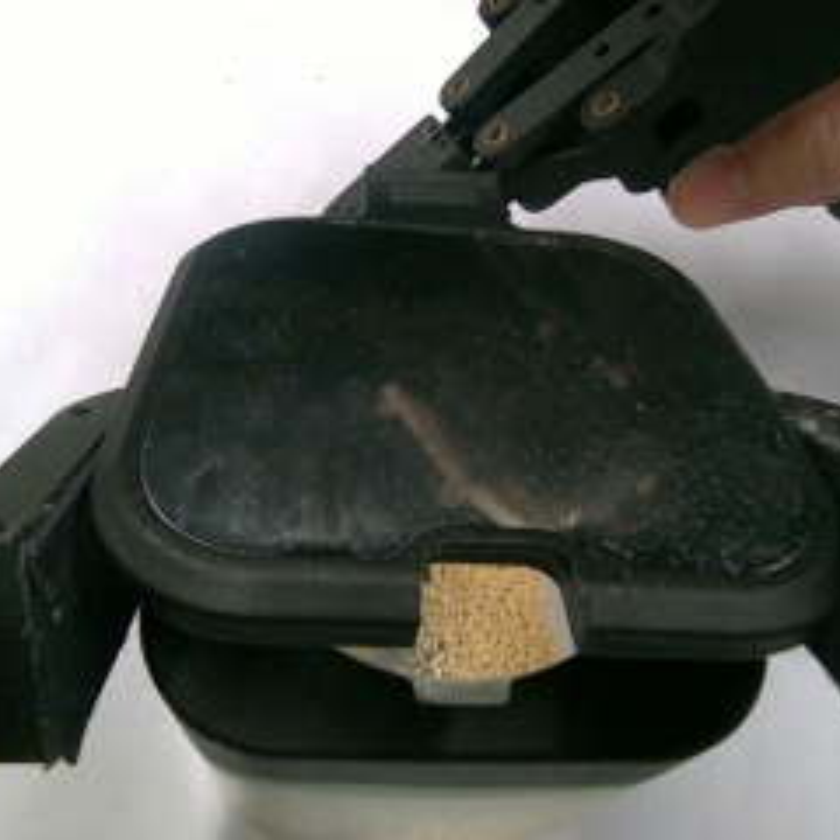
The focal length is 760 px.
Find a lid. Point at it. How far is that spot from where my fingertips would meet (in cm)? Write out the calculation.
Where the fingertips would meet: pixel (438, 433), depth ≈ 11.2 cm
Lid: pixel (425, 393), depth ≈ 8.1 cm
Forward = object depth - fingertip depth = 8.1 - 11.2 = -3.1 cm
Right of the fingertips ≈ -0.4 cm
Down from the fingertips ≈ -0.5 cm
Straight-line distance = √(forward² + right² + down²) = √((-3.1)² + (-0.4)² + (-0.5)²) = 3.2 cm
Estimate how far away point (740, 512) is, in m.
0.073
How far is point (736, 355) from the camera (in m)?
0.089
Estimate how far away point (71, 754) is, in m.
0.076
